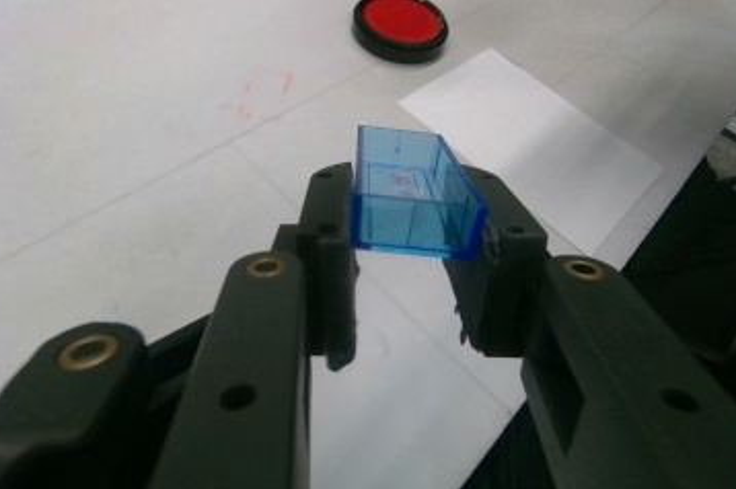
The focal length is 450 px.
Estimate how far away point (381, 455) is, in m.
0.176
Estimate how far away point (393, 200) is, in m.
0.089
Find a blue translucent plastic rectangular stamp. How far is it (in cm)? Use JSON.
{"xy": [420, 208], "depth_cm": 8.9}
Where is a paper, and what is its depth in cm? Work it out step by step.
Position in the image: (576, 175)
Edge pixels: (446, 76), (626, 213)
Apparent size = sqrt((626 - 446)^2 + (213 - 76)^2) = 226 px
True size: about 14.6 cm
Depth = focal length * true size / apparent size = 450 * 14.6 / 226 = 29.1 cm
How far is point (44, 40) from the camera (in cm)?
26.4
